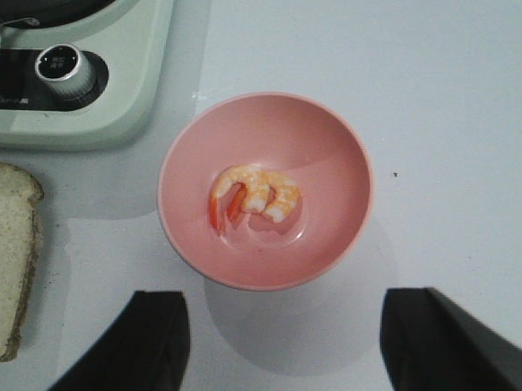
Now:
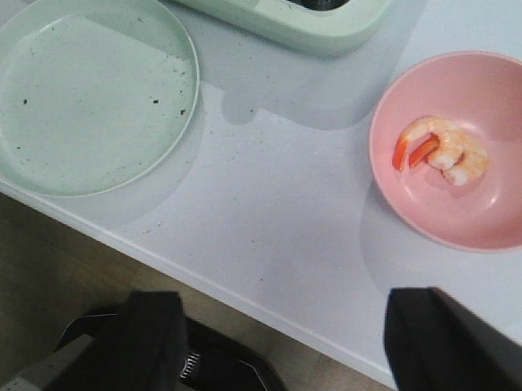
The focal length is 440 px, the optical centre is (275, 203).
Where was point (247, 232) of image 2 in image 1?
hidden
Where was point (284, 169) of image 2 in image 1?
[109, 271]
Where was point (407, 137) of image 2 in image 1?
[216, 195]
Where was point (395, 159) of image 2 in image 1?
[212, 220]
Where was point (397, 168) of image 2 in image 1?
[216, 228]
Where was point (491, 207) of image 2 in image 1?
[317, 230]
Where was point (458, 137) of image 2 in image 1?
[260, 177]
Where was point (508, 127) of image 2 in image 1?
[302, 152]
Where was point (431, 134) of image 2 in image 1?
[239, 183]
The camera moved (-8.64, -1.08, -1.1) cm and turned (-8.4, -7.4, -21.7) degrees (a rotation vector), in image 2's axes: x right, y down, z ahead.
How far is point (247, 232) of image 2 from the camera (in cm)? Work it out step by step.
Match in image 1: hidden, so can't triangulate
Depth ≈ 33.4 cm
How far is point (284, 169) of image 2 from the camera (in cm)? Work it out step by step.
Match in image 1: (109, 271)
Lens distortion: small
Corrected for the turn = (109, 271) rotated by (8.4, 7.4, 21.7) degrees = (170, 153)
Disparity in x = 170 − 284 = -114 px
Pixels from centre = 170 − 275 = -105 px
Depth = (focal length × move right − pixels from centre × move ahead) / disparity = (440 × (-8.64) − (-105) × (-1.1)) / (-114) = (-3801.6 − 115.5) / (-114) = -3917.1 / (-114) = 34.4 cm
